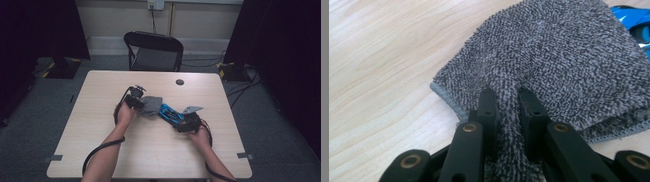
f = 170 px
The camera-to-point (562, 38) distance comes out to 0.125 meters.
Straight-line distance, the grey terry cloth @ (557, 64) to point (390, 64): 0.144 meters.
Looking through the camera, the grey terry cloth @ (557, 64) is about 0.115 meters away.
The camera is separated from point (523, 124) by 0.082 meters.
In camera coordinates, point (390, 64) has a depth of 0.154 meters.
